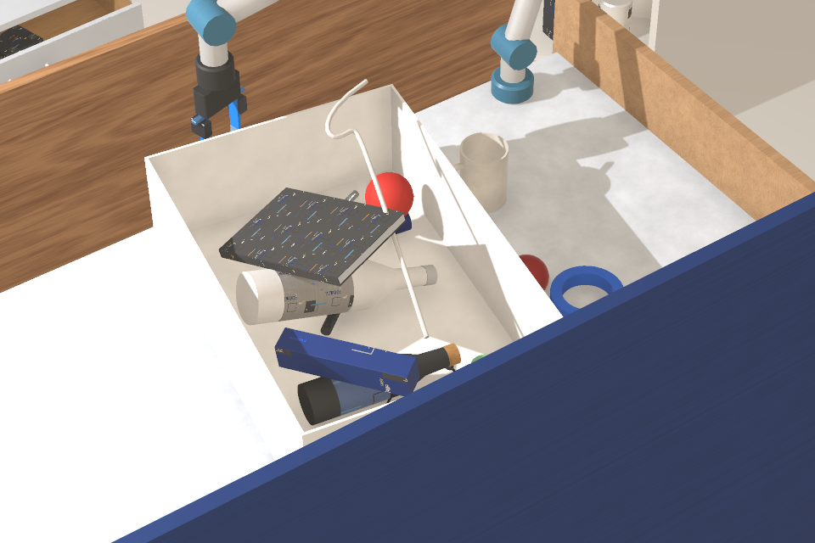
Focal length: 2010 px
Query: Distance of the surface at (397,138) from the lens?
Result: 3.11 m
Query: The mug @ (485,169): less than 5 m from camera? True or false?
Result: True
Query: Say whether the surface at (171,8) is located less than 3 m from the camera that shot this. True or false?
Result: False
